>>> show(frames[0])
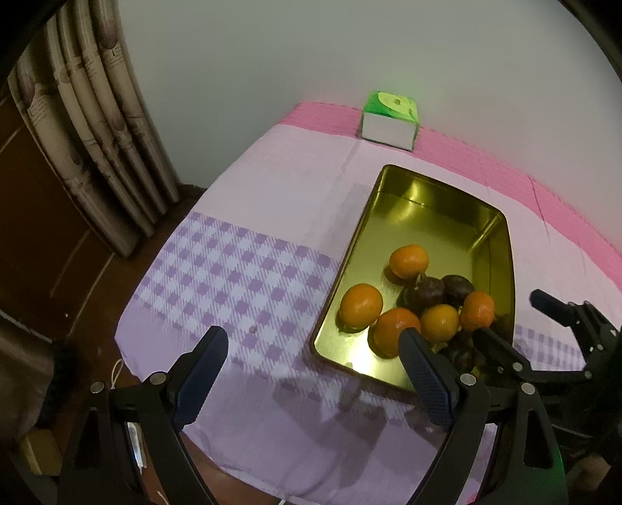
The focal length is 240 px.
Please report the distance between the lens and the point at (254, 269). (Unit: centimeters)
24.1

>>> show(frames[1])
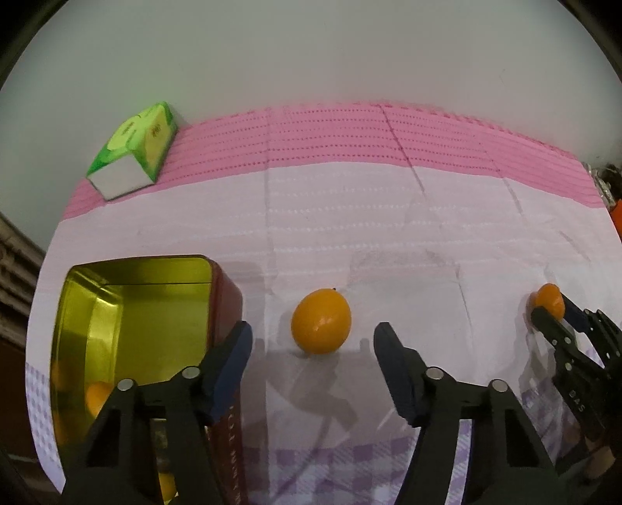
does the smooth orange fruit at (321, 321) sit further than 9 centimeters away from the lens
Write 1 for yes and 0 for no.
1

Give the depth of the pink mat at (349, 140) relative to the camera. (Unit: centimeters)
25.2

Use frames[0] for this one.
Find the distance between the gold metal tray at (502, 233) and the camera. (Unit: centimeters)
22.4

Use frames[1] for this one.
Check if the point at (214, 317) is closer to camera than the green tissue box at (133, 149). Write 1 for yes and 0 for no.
1

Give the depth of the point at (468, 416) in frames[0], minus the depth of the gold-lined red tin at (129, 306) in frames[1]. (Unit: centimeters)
-11.7

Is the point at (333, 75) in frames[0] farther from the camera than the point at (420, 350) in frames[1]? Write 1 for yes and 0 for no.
1

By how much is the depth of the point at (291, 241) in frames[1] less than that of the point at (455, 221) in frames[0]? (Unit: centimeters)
8.6

